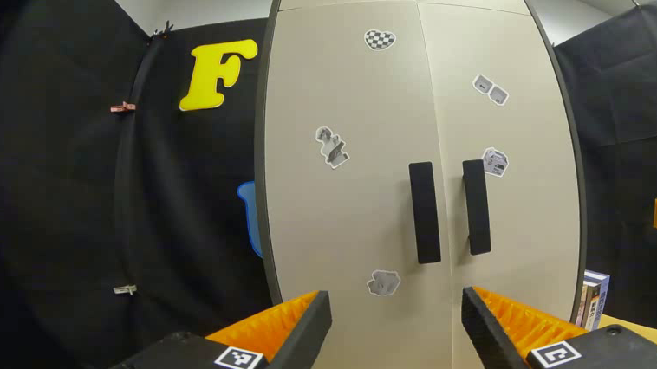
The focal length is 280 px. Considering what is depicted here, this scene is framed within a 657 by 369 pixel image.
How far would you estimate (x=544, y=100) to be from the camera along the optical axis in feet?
1.094

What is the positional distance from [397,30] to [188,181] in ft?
2.803

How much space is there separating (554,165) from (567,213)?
0.094 metres

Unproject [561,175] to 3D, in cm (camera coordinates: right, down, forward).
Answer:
(36.2, -0.8, 32.4)

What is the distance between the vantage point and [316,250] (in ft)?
1.340

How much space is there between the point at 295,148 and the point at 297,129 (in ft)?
0.112

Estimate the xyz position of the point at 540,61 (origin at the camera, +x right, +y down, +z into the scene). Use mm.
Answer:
(361, -245, 334)

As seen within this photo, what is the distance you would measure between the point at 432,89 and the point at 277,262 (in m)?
0.390

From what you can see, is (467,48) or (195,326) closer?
(467,48)

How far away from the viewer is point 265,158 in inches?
16.88

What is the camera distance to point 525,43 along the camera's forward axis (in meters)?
0.343

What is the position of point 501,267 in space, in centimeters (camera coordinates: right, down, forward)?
(25.3, 15.2, 34.6)

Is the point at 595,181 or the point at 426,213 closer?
the point at 426,213

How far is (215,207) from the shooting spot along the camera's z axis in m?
0.935

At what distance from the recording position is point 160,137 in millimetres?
885

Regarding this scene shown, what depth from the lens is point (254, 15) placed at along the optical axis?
1043 mm

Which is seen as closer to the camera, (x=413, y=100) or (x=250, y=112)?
(x=413, y=100)

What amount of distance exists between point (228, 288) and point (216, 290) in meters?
0.050

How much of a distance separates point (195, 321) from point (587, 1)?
11.981 ft

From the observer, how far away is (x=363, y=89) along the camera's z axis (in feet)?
1.332

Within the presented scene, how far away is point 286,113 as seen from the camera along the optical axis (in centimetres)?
42.7
